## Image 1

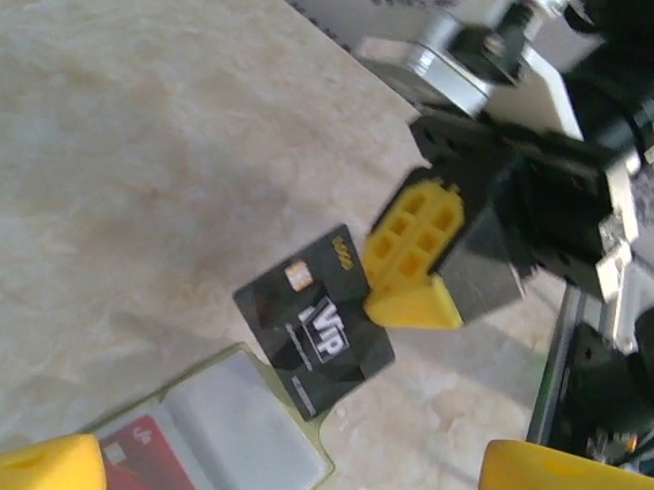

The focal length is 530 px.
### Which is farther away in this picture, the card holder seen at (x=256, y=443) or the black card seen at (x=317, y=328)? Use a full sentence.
Out of the card holder seen at (x=256, y=443) and the black card seen at (x=317, y=328), the one further from the camera is the card holder.

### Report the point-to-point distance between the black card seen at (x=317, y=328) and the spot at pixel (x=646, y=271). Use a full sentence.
Measured point to point, the black card seen at (x=317, y=328) and the spot at pixel (x=646, y=271) are 658 millimeters apart.

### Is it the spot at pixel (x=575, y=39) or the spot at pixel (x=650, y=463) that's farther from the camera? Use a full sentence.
Of the spot at pixel (x=575, y=39) and the spot at pixel (x=650, y=463), the more distant from the viewpoint is the spot at pixel (x=575, y=39).

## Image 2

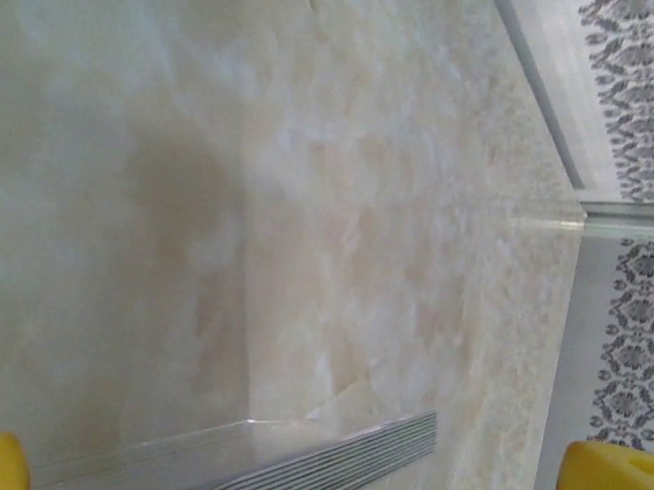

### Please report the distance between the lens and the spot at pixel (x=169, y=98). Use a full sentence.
The spot at pixel (x=169, y=98) has a depth from the camera of 153 millimeters.

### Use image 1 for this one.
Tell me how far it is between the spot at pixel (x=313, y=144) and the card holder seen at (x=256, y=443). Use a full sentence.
Going straight from the spot at pixel (x=313, y=144) to the card holder seen at (x=256, y=443) covers 316 millimeters.

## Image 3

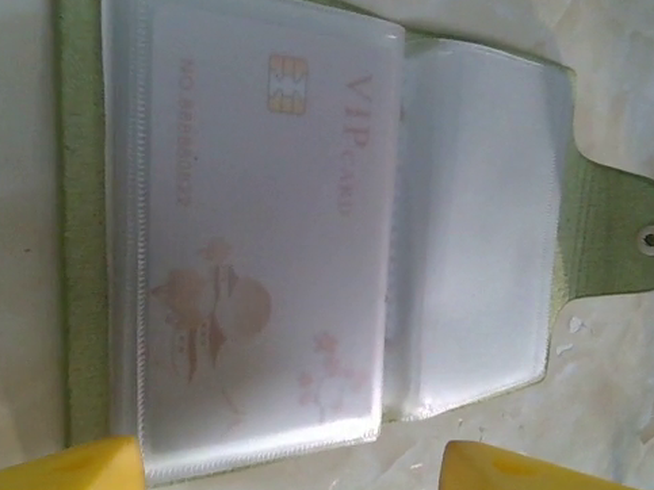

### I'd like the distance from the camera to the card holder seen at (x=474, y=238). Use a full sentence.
The card holder seen at (x=474, y=238) is at a depth of 151 millimeters.

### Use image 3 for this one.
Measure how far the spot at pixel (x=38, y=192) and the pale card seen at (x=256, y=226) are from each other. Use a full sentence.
Going straight from the spot at pixel (x=38, y=192) to the pale card seen at (x=256, y=226) covers 41 millimeters.

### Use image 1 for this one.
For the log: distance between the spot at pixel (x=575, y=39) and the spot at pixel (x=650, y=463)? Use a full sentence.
The real-world distance between the spot at pixel (x=575, y=39) and the spot at pixel (x=650, y=463) is approximately 460 millimeters.

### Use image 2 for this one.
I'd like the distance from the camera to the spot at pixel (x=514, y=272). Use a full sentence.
The spot at pixel (x=514, y=272) lies at roughly 460 millimeters from the camera.

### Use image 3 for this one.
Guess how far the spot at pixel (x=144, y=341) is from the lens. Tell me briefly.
The spot at pixel (x=144, y=341) sits 98 millimeters from the camera.

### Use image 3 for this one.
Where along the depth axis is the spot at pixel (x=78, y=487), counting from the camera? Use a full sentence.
The spot at pixel (x=78, y=487) lies at roughly 68 millimeters from the camera.

